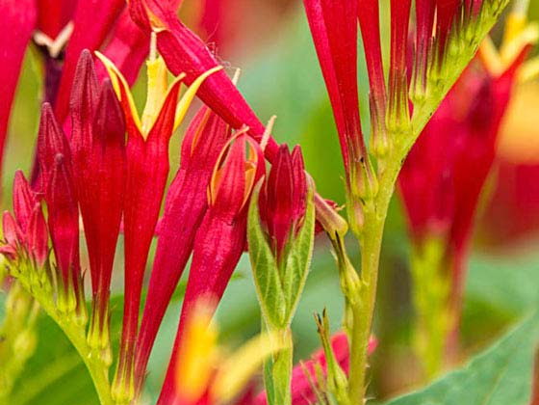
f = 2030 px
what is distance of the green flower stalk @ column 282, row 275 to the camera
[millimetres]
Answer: 230 mm
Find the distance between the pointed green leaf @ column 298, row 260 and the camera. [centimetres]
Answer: 23 cm
